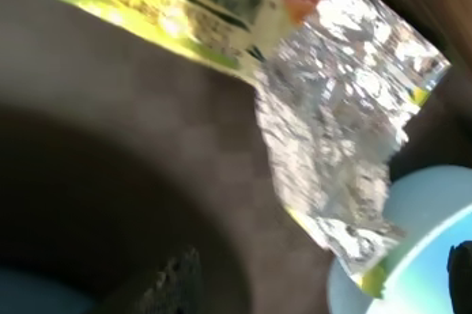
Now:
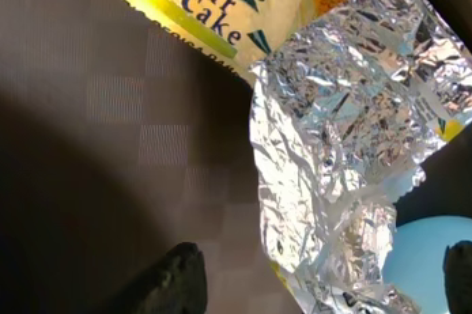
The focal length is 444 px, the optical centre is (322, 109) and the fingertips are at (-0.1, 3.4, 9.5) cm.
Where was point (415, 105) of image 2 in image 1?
[387, 81]
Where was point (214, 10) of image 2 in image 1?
[219, 38]
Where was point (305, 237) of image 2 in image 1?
[312, 191]
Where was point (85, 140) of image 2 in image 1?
[140, 148]
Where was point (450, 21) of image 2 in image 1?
[402, 9]
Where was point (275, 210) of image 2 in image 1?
[285, 174]
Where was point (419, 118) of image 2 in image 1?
[393, 91]
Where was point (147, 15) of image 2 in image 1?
[174, 51]
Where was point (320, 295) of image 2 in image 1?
[328, 230]
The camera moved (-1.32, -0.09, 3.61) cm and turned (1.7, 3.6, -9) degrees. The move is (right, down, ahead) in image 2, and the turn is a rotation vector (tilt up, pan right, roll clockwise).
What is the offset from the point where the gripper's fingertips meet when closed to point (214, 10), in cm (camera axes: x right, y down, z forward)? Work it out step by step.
Same point in image 1: (219, 38)
Lens distortion: small
Without the rotation = (219, 38) rotated by (-1.7, -3.6, 9) degrees = (201, 33)
Parallax in y = 33 − 10 = 23 px
Pixels from centre = 33 − 109 = -76 px
Depth = (focal length × move down − pixels from centre × move ahead) / parallax = (444 × (-0.09) − (-76) × 3.61) / 23 = (-39.96 − (-274.36)) / 23 = 234.4 / 23 = 10.2 cm
Right of the camera = (x − centre x) × depth / focal length = (214 − 322) × 10.2 / 444 = -2.5 cm
Down from the camera = (y − centre y) × depth / focal length = (10 − 109) × 10.2 / 444 = -2.3 cm
Offset = (right, down, depth) − fingertips = (-2.5, -2.3, 10.2) − (-0.1, 3.4, 9.5) = (-2.4, -5.7, 0.7) cm
Between the fingers? no
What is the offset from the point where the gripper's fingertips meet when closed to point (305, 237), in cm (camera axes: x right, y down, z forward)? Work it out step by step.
Same point in image 1: (312, 191)
Lens distortion: small
Without the rotation = (312, 191) rotated by (-1.7, -3.6, 9) degrees = (270, 200)
Parallax in y = 200 − 237 = -37 px
Pixels from centre = 200 − 109 = 91 px
Depth = (focal length × move down − pixels from centre × move ahead) / parallax = (444 × (-0.09) − 91 × 3.61) / (-37) = (-39.96 − 328.51) / (-37) = -368.47 / (-37) = 10.0 cm
Right of the camera = (x − centre x) × depth / focal length = (305 − 322) × 10.0 / 444 = -0.4 cm
Down from the camera = (y − centre y) × depth / focal length = (237 − 109) × 10.0 / 444 = 2.9 cm
Offset = (right, down, depth) − fingertips = (-0.4, 2.9, 10.0) − (-0.1, 3.4, 9.5) = (-0.3, -0.5, 0.5) cm
Between the fingers? maybe
